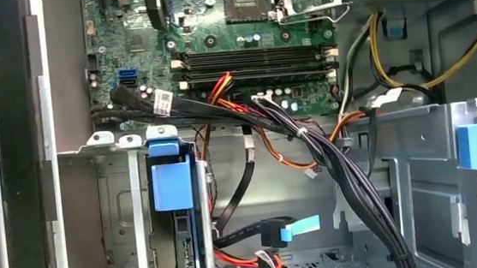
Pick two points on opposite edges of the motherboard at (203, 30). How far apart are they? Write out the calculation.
Actual size ≈ 24.3 cm
Endpoints: (85, 30), (333, 30)
Size in pixels = 333 − 85 = 248 px
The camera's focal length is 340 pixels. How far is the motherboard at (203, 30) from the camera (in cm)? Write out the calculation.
Distance = focal length × actual size / size in pixels = 340 × 24.3 / 248 = 33.3 cm
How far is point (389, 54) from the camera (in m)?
0.354
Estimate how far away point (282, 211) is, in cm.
35.5
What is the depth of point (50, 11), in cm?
24.6
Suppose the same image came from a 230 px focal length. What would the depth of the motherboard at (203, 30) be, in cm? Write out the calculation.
Distance = focal length × actual size / size in pixels = 230 × 24.3 / 248 = 22.5 cm
